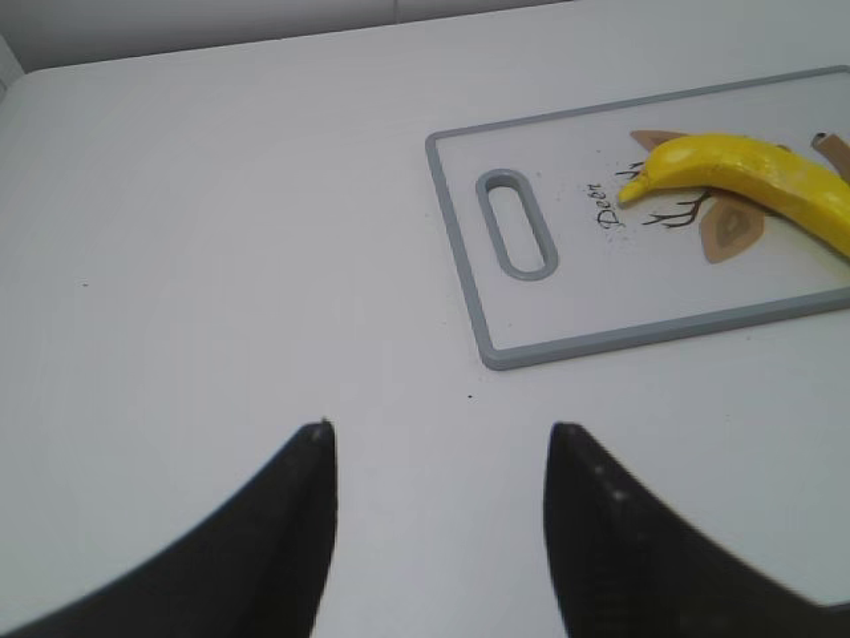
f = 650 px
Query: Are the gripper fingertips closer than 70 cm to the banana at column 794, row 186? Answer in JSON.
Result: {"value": true}
